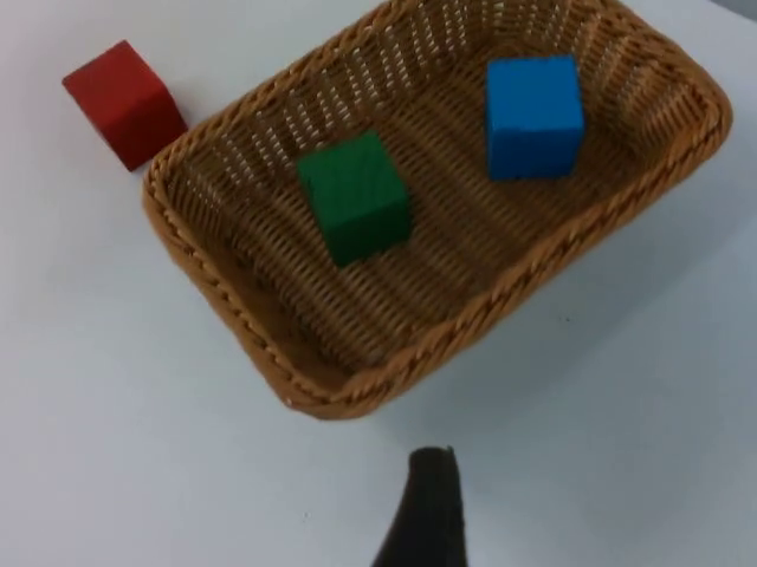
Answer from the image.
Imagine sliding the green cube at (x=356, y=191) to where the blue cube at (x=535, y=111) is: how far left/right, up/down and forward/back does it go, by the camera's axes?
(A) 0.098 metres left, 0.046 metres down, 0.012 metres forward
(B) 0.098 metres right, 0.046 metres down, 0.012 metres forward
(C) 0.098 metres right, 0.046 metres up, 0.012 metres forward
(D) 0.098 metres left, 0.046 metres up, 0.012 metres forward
(C) 0.098 metres right, 0.046 metres up, 0.012 metres forward

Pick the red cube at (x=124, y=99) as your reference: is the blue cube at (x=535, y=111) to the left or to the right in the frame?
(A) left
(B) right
(B) right

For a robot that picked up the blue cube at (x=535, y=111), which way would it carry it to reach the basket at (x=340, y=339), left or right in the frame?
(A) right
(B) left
(B) left

